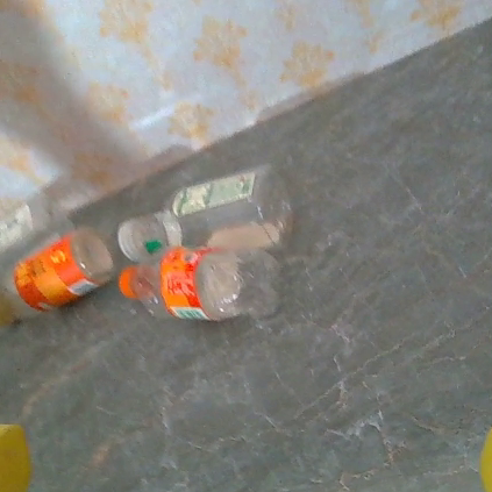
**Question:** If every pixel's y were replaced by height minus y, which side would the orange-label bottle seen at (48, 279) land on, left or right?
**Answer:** Left.

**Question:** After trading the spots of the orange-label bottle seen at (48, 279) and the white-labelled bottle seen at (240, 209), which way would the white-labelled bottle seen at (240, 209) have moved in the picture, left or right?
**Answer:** Left.

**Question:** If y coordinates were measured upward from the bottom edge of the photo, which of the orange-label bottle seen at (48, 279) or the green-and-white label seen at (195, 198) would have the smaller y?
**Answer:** The orange-label bottle.

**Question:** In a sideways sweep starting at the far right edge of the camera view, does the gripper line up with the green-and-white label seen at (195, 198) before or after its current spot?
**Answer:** After.

